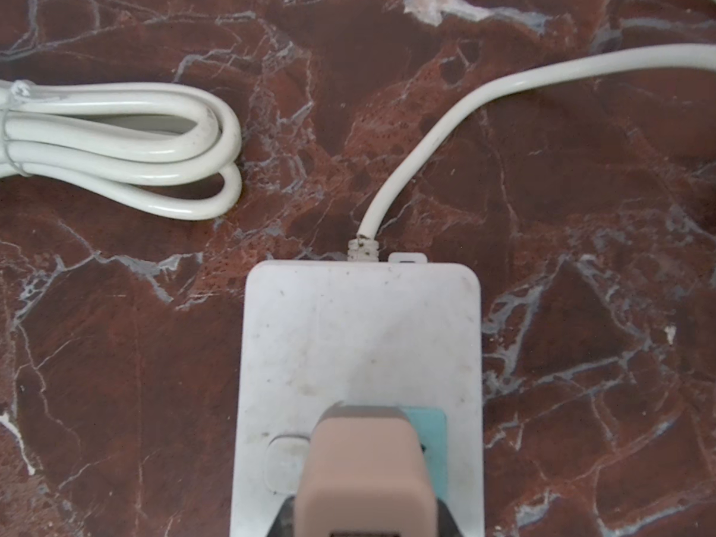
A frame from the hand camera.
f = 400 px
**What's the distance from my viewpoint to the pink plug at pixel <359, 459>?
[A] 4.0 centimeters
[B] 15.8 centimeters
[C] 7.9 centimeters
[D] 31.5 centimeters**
[C]

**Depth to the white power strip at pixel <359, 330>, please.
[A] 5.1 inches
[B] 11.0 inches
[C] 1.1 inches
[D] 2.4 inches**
[A]

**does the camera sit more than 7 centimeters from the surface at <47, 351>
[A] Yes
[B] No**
[A]

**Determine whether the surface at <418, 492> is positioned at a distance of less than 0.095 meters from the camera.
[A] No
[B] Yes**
[B]

